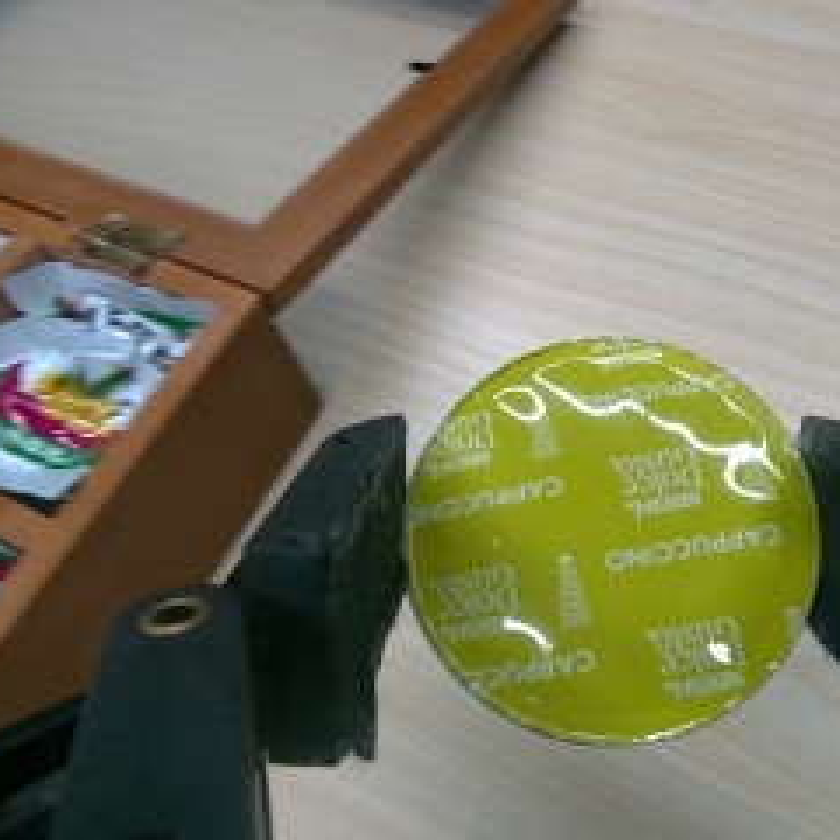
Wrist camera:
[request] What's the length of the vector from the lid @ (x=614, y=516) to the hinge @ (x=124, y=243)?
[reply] Straight line: 15.7 cm.
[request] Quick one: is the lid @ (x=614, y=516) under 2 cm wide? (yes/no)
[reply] no
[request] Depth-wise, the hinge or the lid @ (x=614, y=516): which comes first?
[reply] The lid sits closer.
